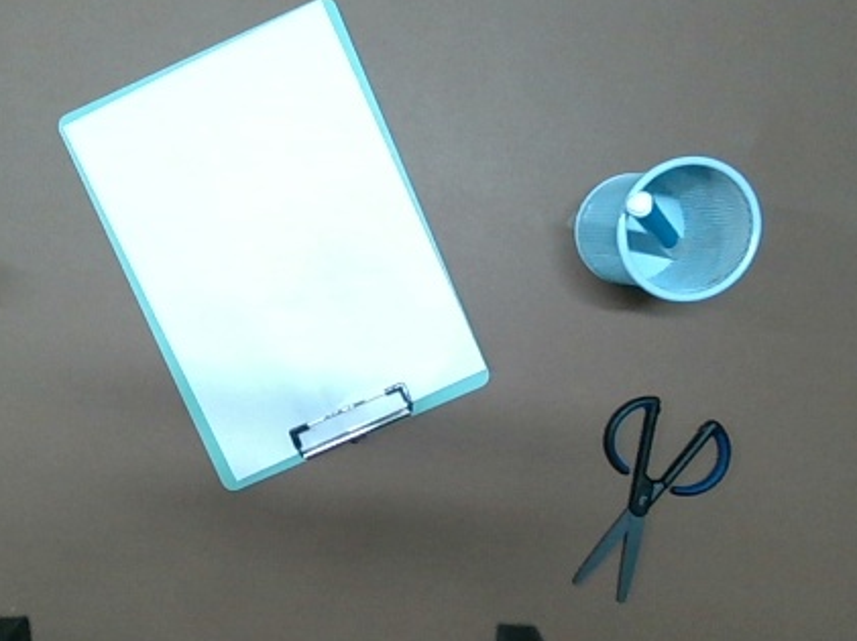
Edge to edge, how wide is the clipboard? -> 8.7 inches
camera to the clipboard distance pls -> 23.0 inches
